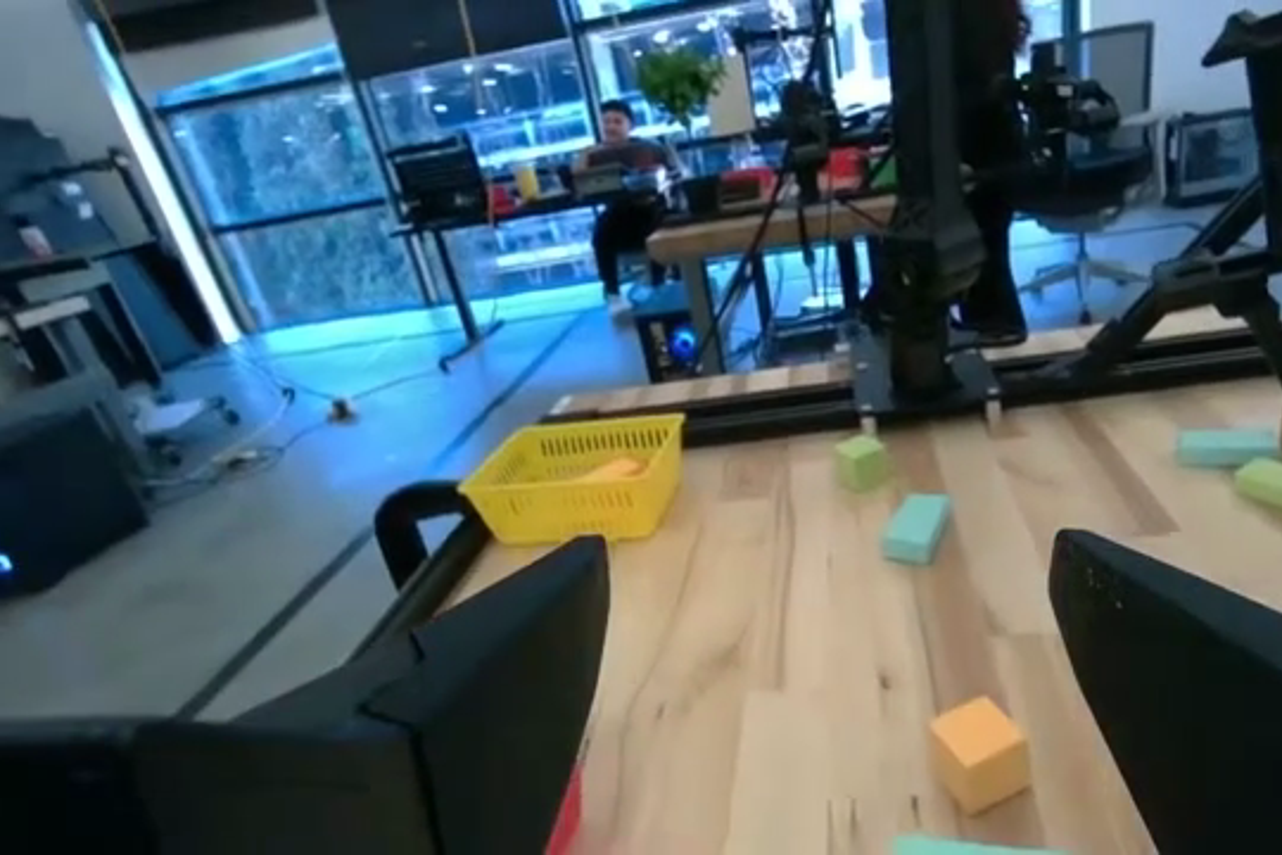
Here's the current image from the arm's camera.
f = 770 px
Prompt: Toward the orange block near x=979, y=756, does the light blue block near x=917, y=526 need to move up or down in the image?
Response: down

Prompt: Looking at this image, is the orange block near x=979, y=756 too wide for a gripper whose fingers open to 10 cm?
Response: No

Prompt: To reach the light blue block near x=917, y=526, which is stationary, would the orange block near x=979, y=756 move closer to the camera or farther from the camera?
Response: farther

